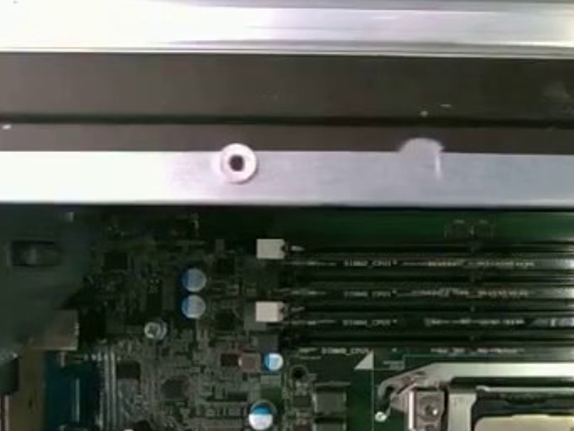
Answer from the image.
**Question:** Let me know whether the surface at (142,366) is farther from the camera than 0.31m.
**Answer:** no

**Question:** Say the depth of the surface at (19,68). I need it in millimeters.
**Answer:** around 85mm

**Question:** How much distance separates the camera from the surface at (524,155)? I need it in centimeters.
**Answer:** around 8.2cm

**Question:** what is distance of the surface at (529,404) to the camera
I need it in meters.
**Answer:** around 0.219m

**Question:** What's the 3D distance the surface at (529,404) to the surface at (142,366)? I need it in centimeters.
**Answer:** around 13.3cm

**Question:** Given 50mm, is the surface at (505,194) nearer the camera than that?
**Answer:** no

